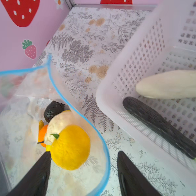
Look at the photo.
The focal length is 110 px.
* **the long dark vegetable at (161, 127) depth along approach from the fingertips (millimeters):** 100
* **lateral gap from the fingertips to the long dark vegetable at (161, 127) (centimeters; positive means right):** +15
